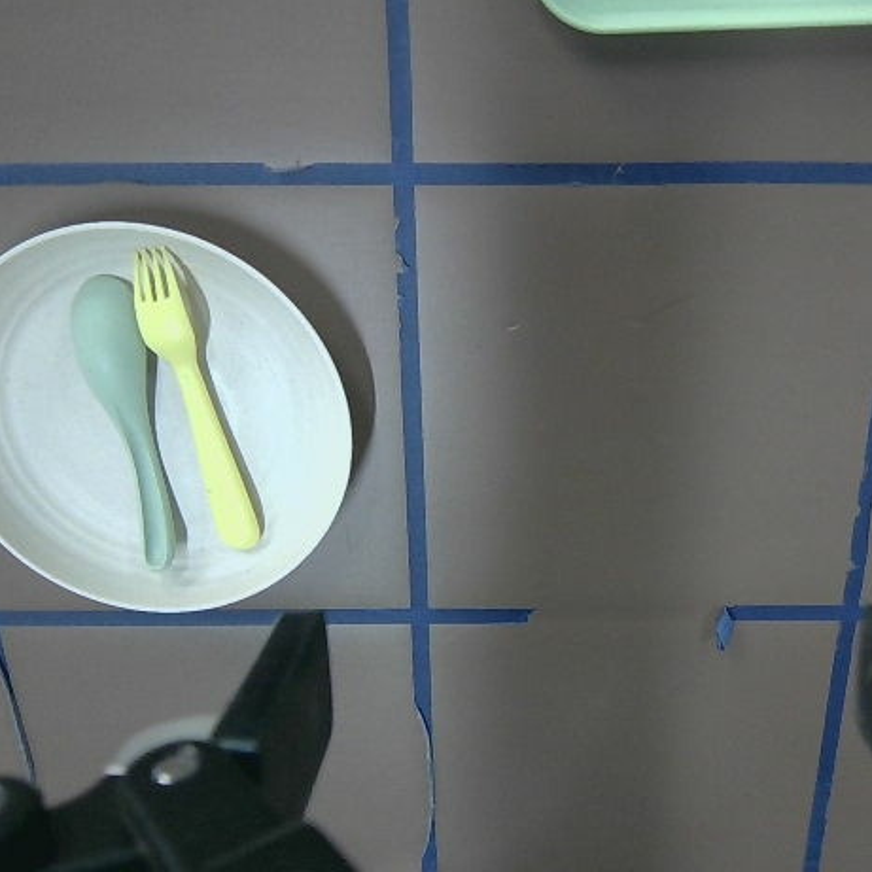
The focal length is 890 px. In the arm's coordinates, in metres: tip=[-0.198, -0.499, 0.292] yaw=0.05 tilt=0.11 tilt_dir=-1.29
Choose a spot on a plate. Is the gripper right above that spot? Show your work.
Plate: pixel (34, 454)
Where the gripper would land: (549, 313)
Gap right in the picture ≈ -0.261 m
Gap up in the picture ≈ -0.066 m
Picture right, in the arm's axes = (cos(yaw), sin(yaw)) = (cos(0.05), sin(0.05)) = (0.999, 0.050)
Picture up, in the arm's axes = (-sin(yaw), cos(yaw)) = (-0.050, 0.999)
Move = gap right × picture right + gap up × picture up = -0.261 × (0.999, 0.050) + (-0.066) × (-0.050, 0.999) = (-0.257, -0.079) m
Target = tip + move = (-0.198, -0.499) + (-0.257, -0.079) = (-0.455, -0.578) m
Distance to move = √((-0.257)² + (-0.079)²) = 0.269 m
Lined up (within 0.02 m)? 0.269 ≥ 0.02, so no
